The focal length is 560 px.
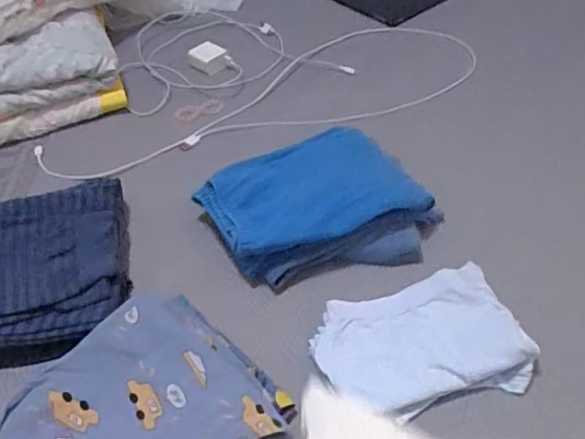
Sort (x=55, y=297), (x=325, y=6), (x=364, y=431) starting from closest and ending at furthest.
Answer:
(x=364, y=431) → (x=55, y=297) → (x=325, y=6)

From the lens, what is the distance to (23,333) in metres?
0.563

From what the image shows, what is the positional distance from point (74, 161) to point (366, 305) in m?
0.504

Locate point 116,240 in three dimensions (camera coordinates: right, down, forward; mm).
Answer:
(-202, 24, 635)

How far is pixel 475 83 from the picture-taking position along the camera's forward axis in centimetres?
94.3

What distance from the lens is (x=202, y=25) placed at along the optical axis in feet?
3.408

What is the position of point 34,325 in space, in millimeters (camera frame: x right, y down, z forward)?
(-263, 107, 567)

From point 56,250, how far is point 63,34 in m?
0.395

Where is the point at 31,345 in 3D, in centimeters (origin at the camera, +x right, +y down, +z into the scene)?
(-26.4, 12.7, 56.6)

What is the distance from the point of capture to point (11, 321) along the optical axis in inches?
22.15

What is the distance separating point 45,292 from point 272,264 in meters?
0.246

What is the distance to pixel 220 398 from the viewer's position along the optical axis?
0.493 m

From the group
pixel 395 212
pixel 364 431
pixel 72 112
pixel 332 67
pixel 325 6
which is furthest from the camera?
pixel 325 6

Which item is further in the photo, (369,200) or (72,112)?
(72,112)

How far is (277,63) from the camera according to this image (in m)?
0.961

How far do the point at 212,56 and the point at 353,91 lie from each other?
0.252 m

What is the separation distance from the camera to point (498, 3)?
3.649 ft

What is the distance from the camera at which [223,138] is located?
0.847 metres

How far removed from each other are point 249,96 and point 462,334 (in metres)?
0.491

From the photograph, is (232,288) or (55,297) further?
(232,288)

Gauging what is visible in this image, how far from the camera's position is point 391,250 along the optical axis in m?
0.674

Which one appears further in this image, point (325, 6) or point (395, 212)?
point (325, 6)

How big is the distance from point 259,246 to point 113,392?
21.8 cm
